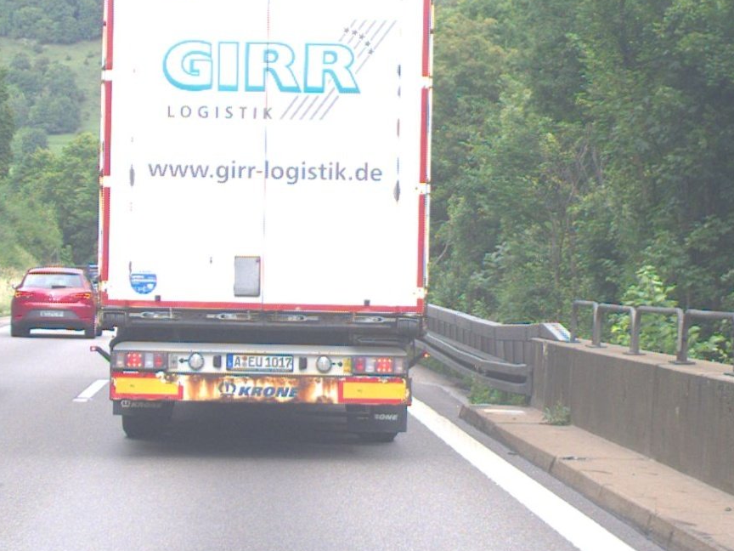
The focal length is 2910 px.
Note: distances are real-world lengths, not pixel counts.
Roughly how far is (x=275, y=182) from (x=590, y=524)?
5.26 m

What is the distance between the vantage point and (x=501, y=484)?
67.0 feet

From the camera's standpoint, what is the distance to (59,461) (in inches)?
863

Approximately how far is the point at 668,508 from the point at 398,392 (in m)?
5.10

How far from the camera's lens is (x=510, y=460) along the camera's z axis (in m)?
23.0

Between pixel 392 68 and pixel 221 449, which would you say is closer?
pixel 392 68

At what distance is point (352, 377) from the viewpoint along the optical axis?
22009 mm

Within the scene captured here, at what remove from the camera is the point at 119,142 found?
70.0 ft

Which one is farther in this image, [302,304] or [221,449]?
[221,449]

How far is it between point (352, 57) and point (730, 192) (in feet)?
91.7

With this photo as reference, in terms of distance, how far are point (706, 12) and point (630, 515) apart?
30.4m

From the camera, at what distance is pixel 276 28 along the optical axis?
21694mm

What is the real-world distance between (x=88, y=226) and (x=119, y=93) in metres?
1.06

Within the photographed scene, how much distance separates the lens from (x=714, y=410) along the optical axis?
1987 cm

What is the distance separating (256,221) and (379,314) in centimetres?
115

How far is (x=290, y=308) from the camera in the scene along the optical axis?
21759mm

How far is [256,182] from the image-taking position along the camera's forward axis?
71.2 feet

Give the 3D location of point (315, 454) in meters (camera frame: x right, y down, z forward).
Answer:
(-0.41, 1.43, 23.31)

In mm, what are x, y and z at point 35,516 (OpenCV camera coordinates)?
(-1976, 1424, 17255)

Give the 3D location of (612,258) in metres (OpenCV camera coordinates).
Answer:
(5.19, -0.36, 61.87)
